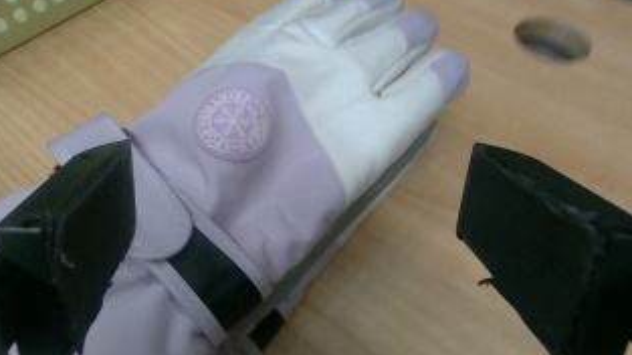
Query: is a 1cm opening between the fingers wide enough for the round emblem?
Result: no
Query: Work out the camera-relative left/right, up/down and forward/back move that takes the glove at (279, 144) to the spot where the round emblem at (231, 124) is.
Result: 1.8cm to the left, 0.8cm up, 0.4cm back
